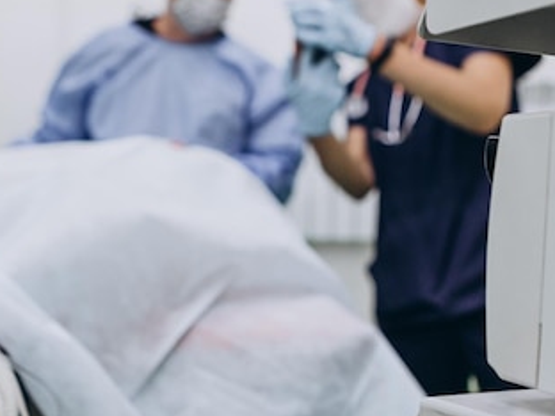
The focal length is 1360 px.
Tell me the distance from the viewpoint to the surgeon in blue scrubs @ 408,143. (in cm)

The distance between the lens and the surgeon in blue scrubs @ 408,143 is 248cm.

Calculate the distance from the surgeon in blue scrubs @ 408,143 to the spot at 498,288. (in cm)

The segment joining the surgeon in blue scrubs @ 408,143 and the spot at 498,288 has a length of 116cm.

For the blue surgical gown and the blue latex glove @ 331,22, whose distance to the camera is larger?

Comparing how far the blue surgical gown and the blue latex glove @ 331,22 are from the camera, the farther is the blue surgical gown.

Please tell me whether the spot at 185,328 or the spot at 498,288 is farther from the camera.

Between the spot at 498,288 and the spot at 185,328, the one that lies farther from the camera is the spot at 185,328.

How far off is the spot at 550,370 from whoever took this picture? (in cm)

The depth of the spot at 550,370 is 131cm.

